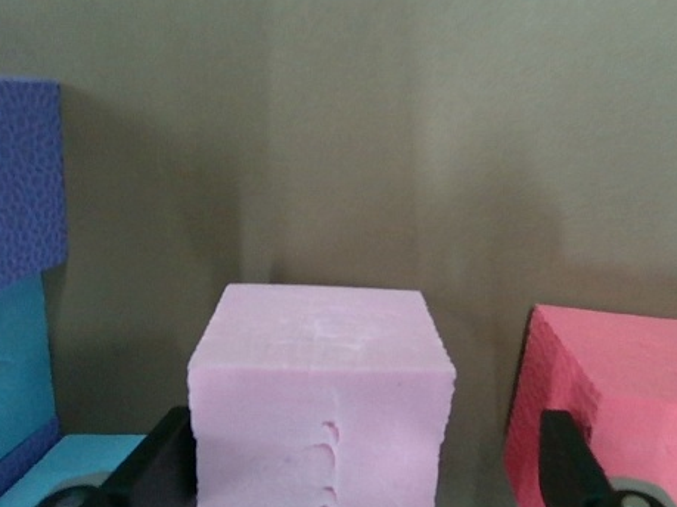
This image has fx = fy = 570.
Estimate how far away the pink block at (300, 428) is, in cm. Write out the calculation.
Physical size ≈ 5.7 cm
Opposite edges: (192, 428), (444, 428)
Apparent size = 444 − 192 = 252 px
Distance from the camera = focal length × physical size ÷ apparent size = 570 × 5.7 ÷ 252 = 12.9 cm
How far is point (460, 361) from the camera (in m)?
0.20
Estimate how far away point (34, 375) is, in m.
0.19
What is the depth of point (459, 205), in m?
0.19
